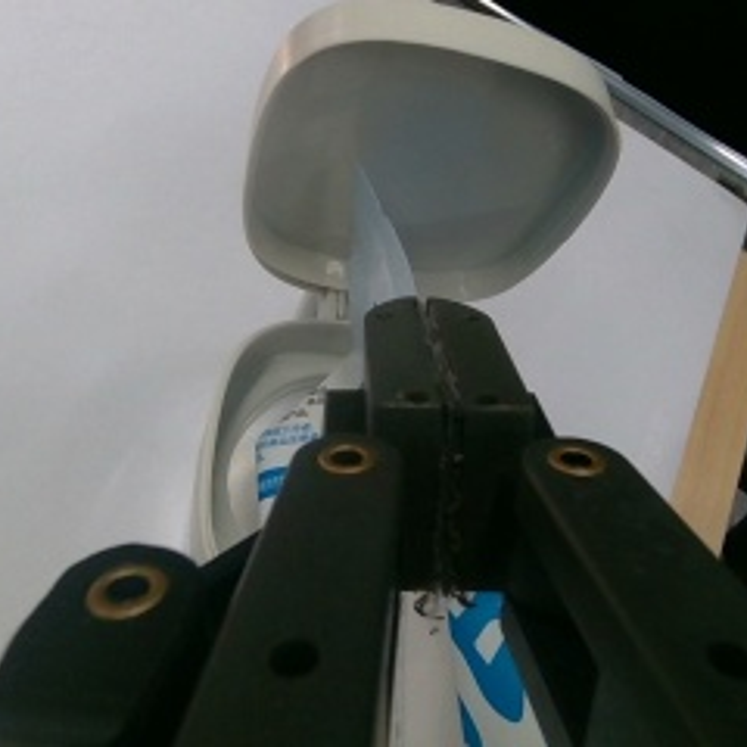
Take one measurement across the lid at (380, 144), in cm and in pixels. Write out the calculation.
Physical size ~ 7.3 cm
Endpoints: (257, 134), (610, 165)
Size in pixels = sqrt((610 - 257)**2 + (165 - 134)**2) = 354 px
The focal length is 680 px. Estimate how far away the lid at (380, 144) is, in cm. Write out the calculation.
Depth = focal length * physical size / size in pixels = 680 * 7.3 / 354 = 14.0 cm
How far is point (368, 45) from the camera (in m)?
0.115
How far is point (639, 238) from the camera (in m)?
0.372
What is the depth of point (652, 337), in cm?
34.7
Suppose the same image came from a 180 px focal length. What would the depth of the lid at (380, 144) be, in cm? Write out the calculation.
Depth = focal length * physical size / size in pixels = 180 * 7.3 / 354 = 3.7 cm
